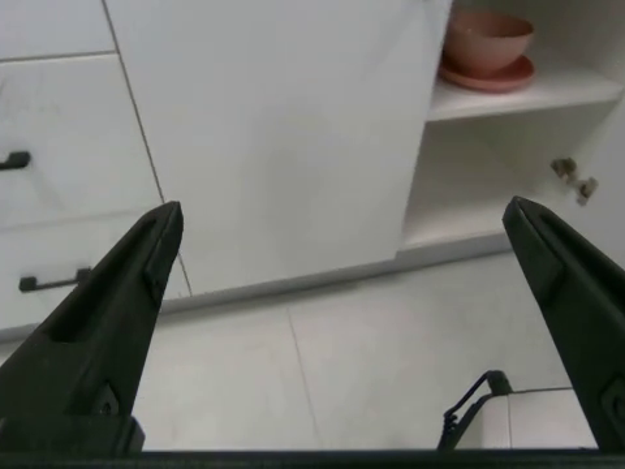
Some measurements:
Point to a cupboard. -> 487,176
